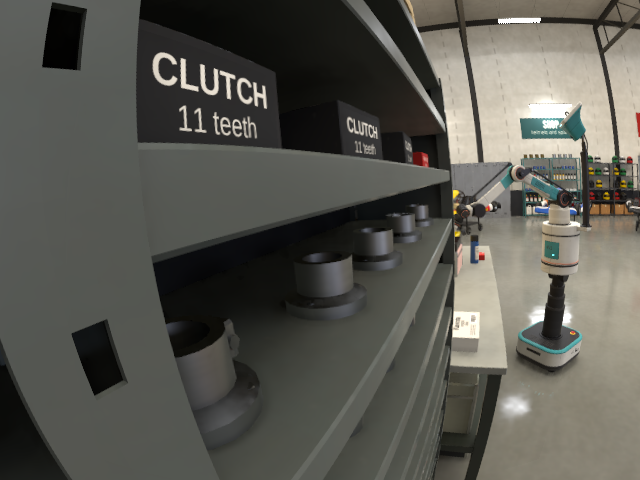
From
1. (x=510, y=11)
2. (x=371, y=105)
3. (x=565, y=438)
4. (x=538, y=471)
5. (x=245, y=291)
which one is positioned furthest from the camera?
(x=510, y=11)

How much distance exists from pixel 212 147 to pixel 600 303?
407.4 cm

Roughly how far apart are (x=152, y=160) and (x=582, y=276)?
16.453 ft

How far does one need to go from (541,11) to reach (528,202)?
6.51 meters

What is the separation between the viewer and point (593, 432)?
113.9 centimetres

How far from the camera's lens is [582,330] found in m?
2.21

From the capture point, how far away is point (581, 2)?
5635 millimetres

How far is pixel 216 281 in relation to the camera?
1.488ft

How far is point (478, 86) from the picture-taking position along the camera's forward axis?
9.09 metres

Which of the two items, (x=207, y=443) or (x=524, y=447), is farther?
(x=524, y=447)

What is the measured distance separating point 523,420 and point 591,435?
45.8 centimetres

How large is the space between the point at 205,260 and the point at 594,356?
9.329 ft

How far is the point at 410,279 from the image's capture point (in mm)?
381

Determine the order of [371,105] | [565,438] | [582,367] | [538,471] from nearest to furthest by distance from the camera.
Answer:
[371,105], [538,471], [565,438], [582,367]

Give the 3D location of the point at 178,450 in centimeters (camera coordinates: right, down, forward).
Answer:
(-3.3, 5.0, 6.0)

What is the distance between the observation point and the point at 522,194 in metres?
9.18

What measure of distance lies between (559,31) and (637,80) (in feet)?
10.85

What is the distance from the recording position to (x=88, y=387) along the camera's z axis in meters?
0.04

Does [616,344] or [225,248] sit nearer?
[225,248]

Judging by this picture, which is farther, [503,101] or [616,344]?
[503,101]

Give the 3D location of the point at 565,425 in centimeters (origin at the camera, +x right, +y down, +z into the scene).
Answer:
(143.4, 108.3, 128.6)

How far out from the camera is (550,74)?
307.98 inches

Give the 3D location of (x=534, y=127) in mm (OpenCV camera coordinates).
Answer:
(6997, -3670, 8524)
